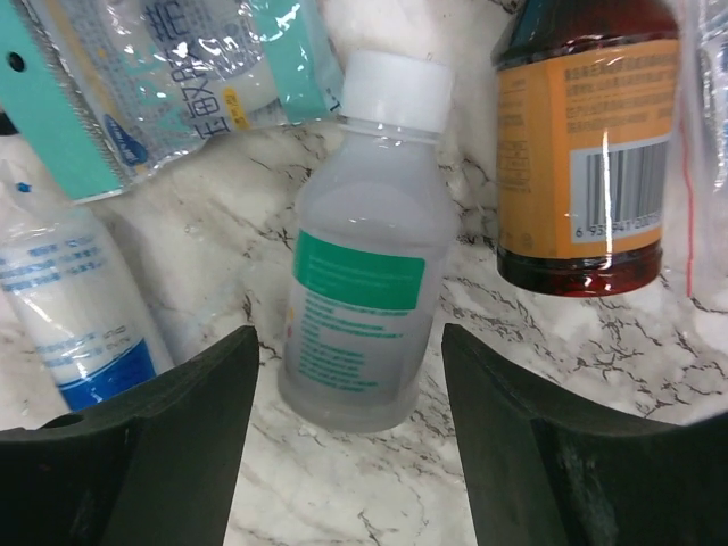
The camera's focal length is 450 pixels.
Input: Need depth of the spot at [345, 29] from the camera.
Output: 13.0 cm.
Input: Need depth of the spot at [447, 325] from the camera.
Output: 14.2 cm.
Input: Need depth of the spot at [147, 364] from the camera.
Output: 14.3 cm.
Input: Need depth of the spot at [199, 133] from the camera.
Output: 12.4 cm.
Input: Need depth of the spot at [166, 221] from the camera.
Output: 14.9 cm.
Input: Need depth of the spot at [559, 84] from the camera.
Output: 9.8 cm.
